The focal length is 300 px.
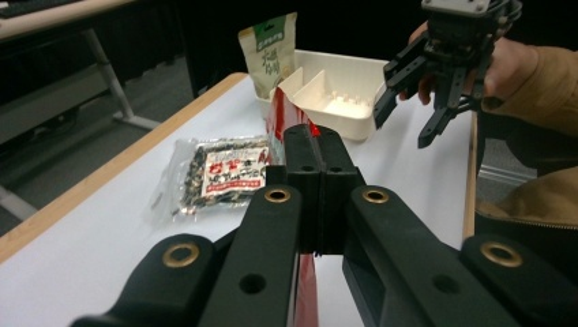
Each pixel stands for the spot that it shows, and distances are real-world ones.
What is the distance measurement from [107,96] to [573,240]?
8.559 ft

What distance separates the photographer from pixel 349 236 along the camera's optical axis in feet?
0.280

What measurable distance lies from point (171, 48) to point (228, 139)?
2.498m

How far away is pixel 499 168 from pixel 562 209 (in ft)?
3.871

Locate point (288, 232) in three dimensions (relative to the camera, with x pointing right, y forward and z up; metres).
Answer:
(0.000, 0.065, -0.015)

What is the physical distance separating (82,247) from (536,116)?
2.002 ft

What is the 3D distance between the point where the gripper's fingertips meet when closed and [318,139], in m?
0.010

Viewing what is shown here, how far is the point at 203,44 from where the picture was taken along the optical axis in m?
1.562

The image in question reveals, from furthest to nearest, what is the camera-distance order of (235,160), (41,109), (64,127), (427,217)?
(64,127) > (41,109) > (235,160) > (427,217)

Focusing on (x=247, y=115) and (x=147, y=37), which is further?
(x=147, y=37)

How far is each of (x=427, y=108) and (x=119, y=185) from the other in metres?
0.567

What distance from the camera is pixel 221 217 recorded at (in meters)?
0.399

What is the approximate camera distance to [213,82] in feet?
5.545

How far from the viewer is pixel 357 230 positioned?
0.245 ft

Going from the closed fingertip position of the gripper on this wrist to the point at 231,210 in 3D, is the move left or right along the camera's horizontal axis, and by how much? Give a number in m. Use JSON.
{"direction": "left", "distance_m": 0.084}

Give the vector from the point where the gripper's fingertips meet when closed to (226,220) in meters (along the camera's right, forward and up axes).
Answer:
(-0.087, 0.287, -0.080)

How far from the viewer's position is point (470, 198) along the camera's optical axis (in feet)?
1.312

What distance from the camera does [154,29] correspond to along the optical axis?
2.428m

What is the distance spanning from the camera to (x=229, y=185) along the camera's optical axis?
419 millimetres

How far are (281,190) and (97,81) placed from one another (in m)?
1.980

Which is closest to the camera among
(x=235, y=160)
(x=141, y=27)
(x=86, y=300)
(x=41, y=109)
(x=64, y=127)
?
(x=86, y=300)

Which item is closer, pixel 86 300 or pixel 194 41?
pixel 86 300

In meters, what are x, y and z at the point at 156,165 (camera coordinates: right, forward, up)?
(-0.223, 0.495, -0.003)

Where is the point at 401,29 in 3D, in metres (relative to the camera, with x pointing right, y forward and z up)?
(0.367, 0.960, 0.440)

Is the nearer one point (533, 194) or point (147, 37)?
point (533, 194)

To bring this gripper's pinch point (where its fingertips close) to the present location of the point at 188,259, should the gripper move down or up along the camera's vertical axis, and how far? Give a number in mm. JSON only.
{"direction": "down", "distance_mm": 24}

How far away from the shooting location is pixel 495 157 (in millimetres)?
1372
